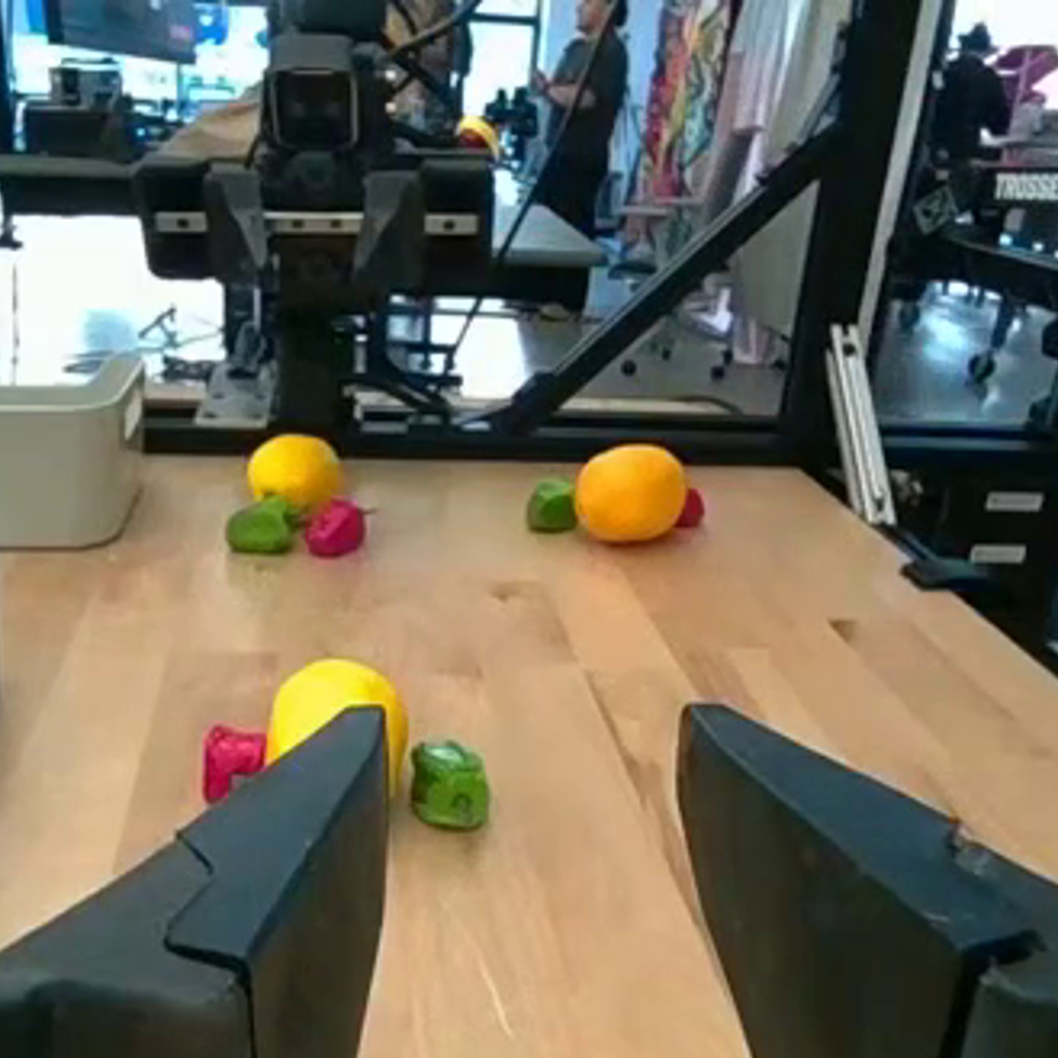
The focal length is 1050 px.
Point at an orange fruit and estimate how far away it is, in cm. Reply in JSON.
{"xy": [631, 480], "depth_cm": 60.0}
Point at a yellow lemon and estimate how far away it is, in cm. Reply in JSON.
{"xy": [294, 467], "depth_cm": 60.2}
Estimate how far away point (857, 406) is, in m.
0.714
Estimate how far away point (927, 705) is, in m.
0.471
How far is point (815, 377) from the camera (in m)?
0.752
